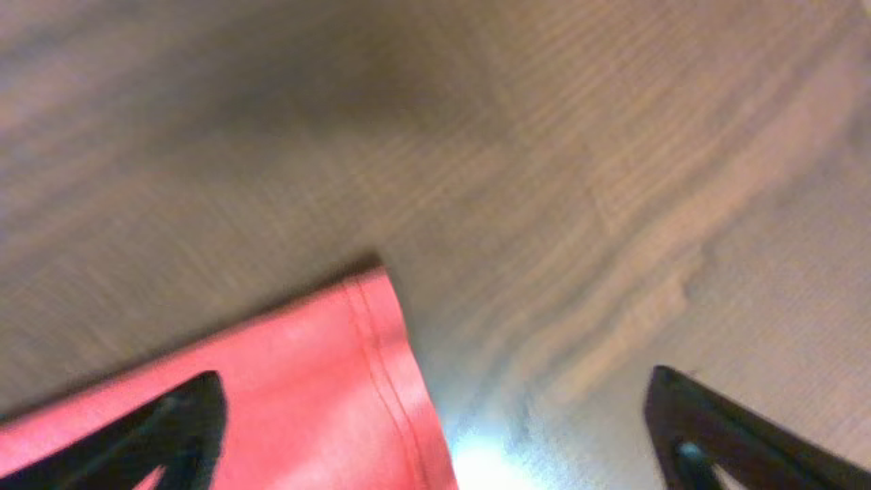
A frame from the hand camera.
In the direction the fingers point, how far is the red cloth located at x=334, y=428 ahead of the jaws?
6.8 centimetres
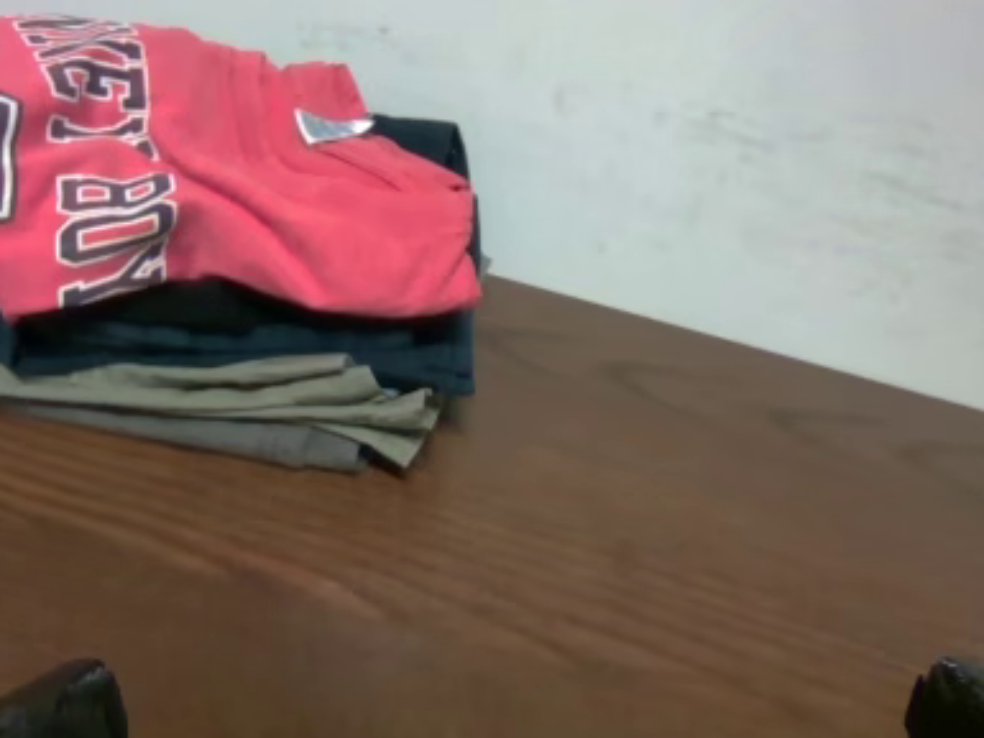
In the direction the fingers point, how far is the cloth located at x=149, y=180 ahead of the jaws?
27.9 centimetres
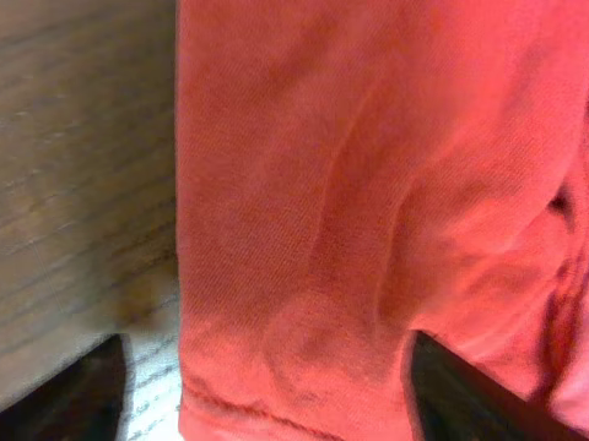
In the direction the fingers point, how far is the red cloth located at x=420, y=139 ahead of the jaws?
2.7 centimetres
